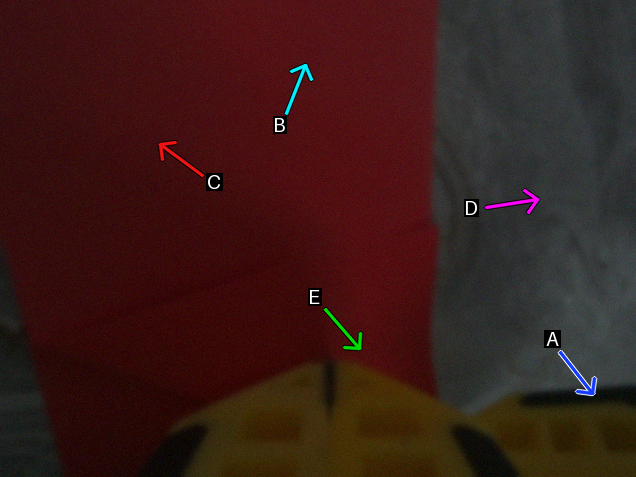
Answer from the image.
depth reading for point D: 0.162 m.
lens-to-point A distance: 0.107 m.
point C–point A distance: 0.124 m.
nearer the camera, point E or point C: Point C.
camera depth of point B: 0.075 m.
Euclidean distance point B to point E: 0.068 m.
